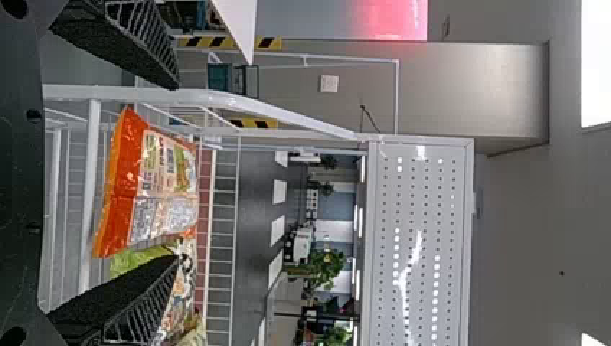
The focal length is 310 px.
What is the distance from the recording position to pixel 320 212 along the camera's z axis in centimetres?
1105.2

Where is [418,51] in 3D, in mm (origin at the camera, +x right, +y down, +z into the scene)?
(812, -867, 2234)

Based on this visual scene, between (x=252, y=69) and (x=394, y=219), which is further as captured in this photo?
(x=252, y=69)

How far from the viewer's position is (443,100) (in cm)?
218.5

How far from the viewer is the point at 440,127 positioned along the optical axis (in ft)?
7.129

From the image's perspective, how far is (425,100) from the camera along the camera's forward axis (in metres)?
2.198

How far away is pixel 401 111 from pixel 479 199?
1.475 metres

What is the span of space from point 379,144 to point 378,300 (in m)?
0.287

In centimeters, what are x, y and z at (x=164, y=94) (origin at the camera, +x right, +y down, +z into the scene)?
(-15.4, -8.5, 34.0)

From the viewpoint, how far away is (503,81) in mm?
2156

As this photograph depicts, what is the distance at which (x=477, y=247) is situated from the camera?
3017 mm

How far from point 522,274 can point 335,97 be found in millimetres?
1937

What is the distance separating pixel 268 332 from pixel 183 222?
21.375 ft

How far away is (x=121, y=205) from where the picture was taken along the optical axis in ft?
1.148

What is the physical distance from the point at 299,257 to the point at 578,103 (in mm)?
7509

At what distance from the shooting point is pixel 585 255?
5.844 feet

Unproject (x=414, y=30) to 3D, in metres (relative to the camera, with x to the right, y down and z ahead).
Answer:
(0.832, -1.079, 2.377)

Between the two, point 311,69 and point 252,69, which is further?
point 311,69

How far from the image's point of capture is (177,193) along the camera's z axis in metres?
0.431

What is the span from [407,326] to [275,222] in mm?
6748

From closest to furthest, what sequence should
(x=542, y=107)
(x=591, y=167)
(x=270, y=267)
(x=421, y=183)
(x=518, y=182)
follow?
(x=421, y=183) < (x=591, y=167) < (x=542, y=107) < (x=518, y=182) < (x=270, y=267)

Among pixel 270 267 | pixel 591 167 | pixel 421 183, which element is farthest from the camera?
pixel 270 267

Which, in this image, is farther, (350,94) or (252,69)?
(350,94)
